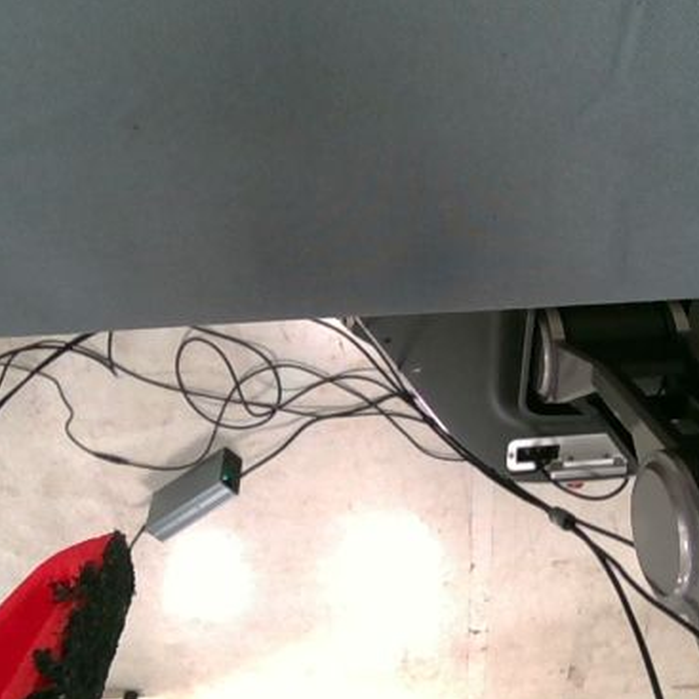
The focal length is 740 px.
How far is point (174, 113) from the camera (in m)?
0.191
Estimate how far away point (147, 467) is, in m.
1.494
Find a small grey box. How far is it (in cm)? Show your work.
Pixel: (208, 484)
Edge pixels: (148, 524), (240, 464)
Apparent size = sqrt((240 - 148)**2 + (524 - 464)**2) = 110 px
True size ~ 21.5 cm
Distance = focal length * true size / apparent size = 740 * 21.5 / 110 = 144.6 cm
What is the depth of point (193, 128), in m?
0.193
